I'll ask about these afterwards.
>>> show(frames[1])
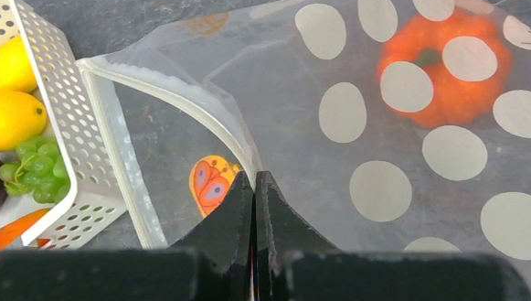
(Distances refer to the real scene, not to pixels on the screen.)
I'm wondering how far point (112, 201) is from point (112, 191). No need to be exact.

approximately 1 cm

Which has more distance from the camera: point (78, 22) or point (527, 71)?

point (78, 22)

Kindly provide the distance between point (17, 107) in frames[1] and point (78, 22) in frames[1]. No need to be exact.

approximately 14 cm

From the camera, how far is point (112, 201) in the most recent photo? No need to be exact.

approximately 34 cm

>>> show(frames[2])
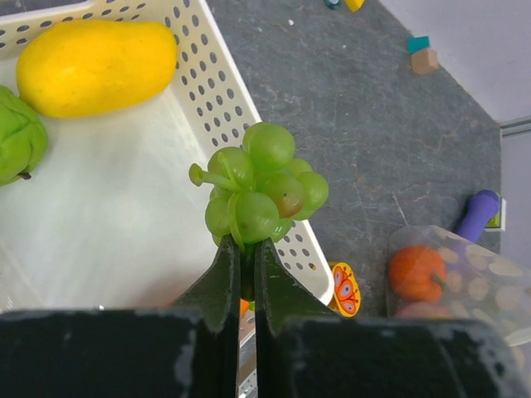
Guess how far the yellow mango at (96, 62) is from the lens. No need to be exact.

approximately 24 cm

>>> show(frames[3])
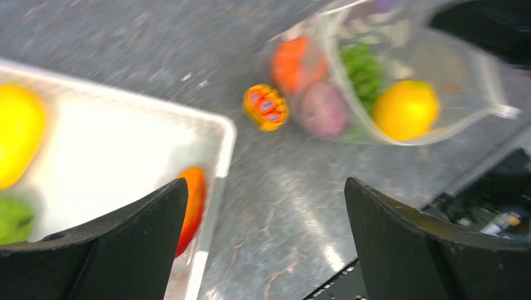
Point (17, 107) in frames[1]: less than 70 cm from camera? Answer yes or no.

yes

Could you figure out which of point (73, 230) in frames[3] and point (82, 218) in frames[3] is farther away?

point (82, 218) in frames[3]

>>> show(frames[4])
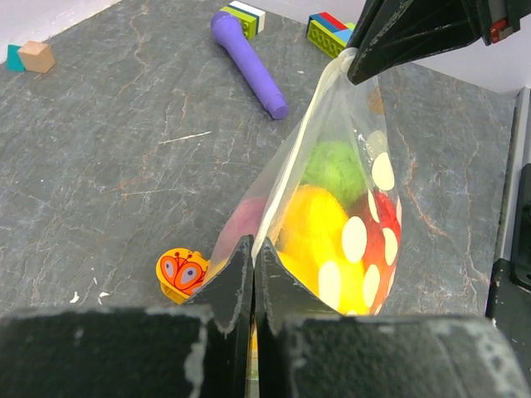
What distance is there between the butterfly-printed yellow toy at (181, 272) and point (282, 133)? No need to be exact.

approximately 25 cm

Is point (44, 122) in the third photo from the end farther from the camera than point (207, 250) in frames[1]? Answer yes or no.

yes

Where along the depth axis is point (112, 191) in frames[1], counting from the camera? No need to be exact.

approximately 35 cm

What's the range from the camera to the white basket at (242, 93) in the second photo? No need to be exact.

approximately 27 cm

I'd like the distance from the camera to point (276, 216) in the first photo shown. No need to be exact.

approximately 10 cm

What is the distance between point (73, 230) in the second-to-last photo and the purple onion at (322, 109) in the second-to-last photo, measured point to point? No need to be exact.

approximately 28 cm

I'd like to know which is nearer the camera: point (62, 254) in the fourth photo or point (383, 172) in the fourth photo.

point (383, 172) in the fourth photo

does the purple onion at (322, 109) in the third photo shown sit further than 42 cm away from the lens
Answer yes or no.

no

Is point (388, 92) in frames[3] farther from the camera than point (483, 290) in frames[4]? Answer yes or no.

no

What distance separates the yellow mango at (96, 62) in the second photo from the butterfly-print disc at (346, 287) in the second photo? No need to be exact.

approximately 32 cm

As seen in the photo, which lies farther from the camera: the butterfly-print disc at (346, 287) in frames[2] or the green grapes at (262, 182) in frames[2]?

the butterfly-print disc

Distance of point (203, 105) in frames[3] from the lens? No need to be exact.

approximately 38 cm

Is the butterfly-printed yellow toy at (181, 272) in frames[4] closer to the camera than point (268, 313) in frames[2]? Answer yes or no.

no

